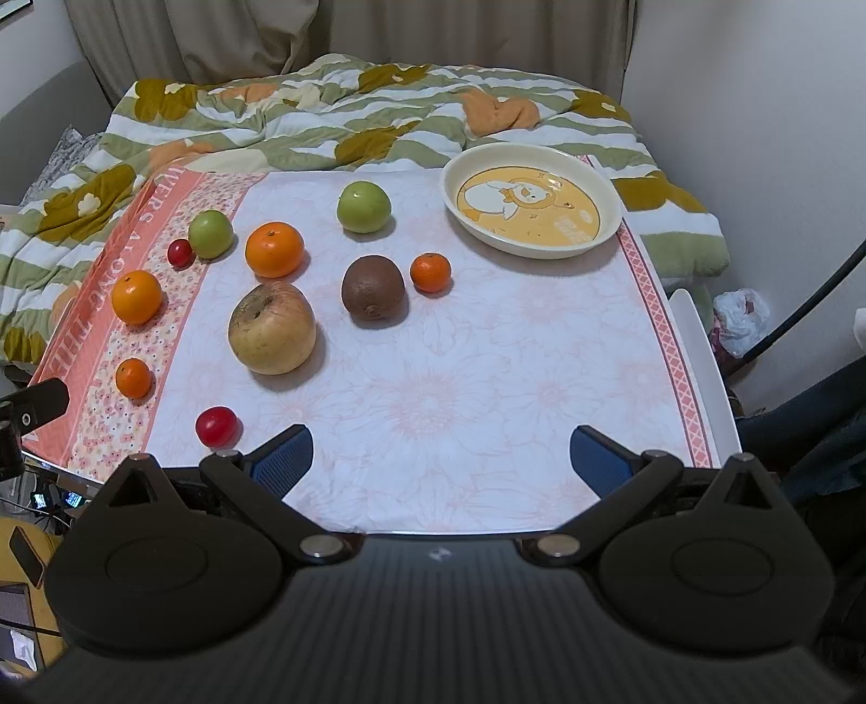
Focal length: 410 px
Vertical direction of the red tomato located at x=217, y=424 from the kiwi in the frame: down
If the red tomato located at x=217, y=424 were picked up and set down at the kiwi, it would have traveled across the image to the right.
